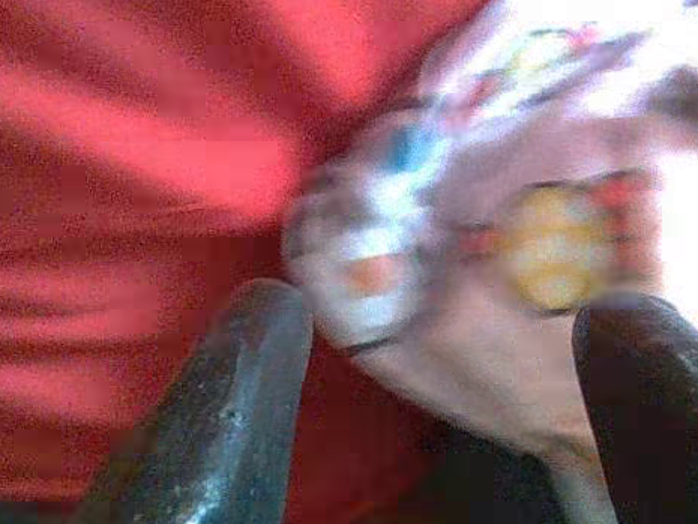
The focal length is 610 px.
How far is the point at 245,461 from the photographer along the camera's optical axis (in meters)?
0.064

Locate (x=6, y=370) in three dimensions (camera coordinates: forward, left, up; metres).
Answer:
(0.300, 0.163, -0.052)

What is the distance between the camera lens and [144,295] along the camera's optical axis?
29.3 cm

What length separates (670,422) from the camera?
0.069 meters

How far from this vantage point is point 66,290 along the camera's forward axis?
0.885ft

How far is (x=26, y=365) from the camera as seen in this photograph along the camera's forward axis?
303 mm

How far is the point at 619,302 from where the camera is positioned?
0.092m

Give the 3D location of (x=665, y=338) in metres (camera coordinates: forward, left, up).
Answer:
(0.078, -0.043, -0.010)

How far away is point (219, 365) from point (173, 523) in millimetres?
20

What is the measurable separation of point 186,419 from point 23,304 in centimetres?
23.3

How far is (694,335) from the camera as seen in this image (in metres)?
0.078

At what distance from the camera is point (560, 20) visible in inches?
12.40

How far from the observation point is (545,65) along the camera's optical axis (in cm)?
30.8

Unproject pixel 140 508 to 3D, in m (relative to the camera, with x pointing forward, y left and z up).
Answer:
(0.057, 0.020, -0.023)
